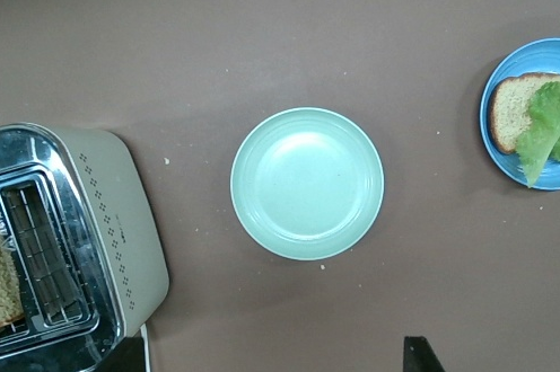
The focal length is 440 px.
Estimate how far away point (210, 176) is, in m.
0.589
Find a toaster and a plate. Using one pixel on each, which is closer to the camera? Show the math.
Toaster: pixel (60, 192), depth: about 40.4 cm
Plate: pixel (306, 178), depth: about 58.5 cm
Comparison: 40.4 < 58.5
Closer: toaster
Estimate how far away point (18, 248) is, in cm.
41.2
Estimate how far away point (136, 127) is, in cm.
58.2
